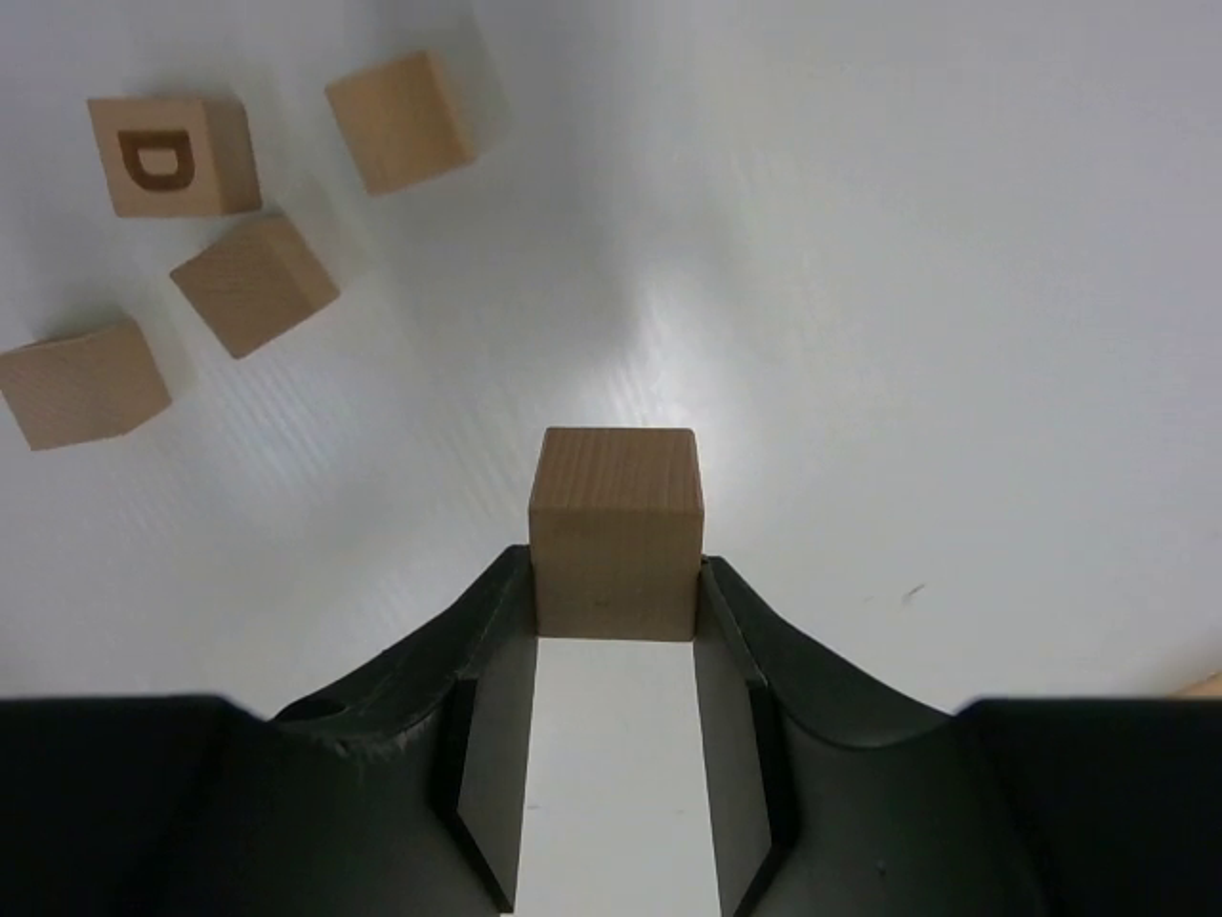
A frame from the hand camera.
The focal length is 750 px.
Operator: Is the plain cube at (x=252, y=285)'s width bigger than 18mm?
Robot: yes
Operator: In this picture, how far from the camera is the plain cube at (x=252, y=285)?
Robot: ~8.4in
